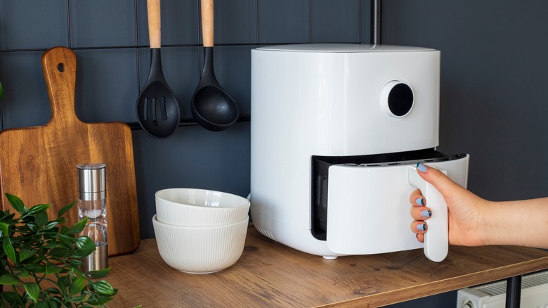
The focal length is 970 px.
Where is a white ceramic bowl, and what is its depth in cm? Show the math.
Position in the image: (200, 245)
Edges: (158, 246), (243, 245)
Apparent size = √((243 - 158)² + (246 - 245)²) = 85 px
Actual size ≈ 11.2 cm
Distance from the camera = focal length · actual size / apparent size = 970 · 11.2 / 85 = 127.8 cm
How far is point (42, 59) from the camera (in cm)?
130.4
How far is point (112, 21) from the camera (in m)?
1.395
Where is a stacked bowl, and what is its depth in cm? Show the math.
Position in the image: (200, 228)
Edges: (152, 222), (245, 234)
Apparent size = √((245 - 152)² + (234 - 222)²) = 94 px
Actual size ≈ 12.3 cm
Distance from the camera = focal length · actual size / apparent size = 970 · 12.3 / 94 = 126.9 cm
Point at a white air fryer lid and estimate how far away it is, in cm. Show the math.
Position in the image: (342, 48)
Edges: (258, 48), (433, 49)
Apparent size = √((433 - 258)² + (49 - 48)²) = 175 px
Actual size ≈ 24.2 cm
Distance from the camera = focal length · actual size / apparent size = 970 · 24.2 / 175 = 134.1 cm
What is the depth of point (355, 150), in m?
1.291
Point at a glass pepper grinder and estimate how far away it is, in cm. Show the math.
Position in the image: (93, 213)
Edges: (90, 162), (98, 269)
Apparent size = √((98 - 90)² + (269 - 162)²) = 107 px
Actual size ≈ 14.1 cm
Distance from the camera = focal length · actual size / apparent size = 970 · 14.1 / 107 = 127.8 cm
